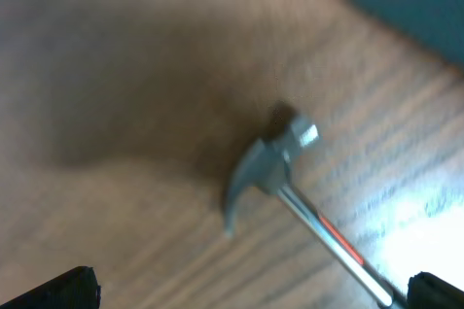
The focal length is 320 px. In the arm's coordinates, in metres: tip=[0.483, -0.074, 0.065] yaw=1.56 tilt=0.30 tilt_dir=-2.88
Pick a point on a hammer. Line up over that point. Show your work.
Hammer: at (263, 169)
Where the gripper would land: (264, 216)
Error right in the picture ≈ 0.000 m
Error up in the picture ≈ 0.026 m
Picture right, in the arm's axes = (cos(yaw), sin(yaw)) = (cos(1.56), sin(1.56)) = (0.011, 1.000)
Picture up, in the arm's axes = (-sin(yaw), cos(yaw)) = (-1.000, 0.011)
Move = error right · picture right + error up · picture up = 0.000 · (0.011, 1.000) + 0.026 · (-1.000, 0.011) = (-0.026, 0.000) m
New position = tip + move = (0.483, -0.074) + (-0.026, 0.000) = (0.457, -0.074) m
Length of the move = √((-0.026)² + 0.000²) = 0.026 m
Lined up before the move (within 0.02 m)? 0.026 ≥ 0.02, so no
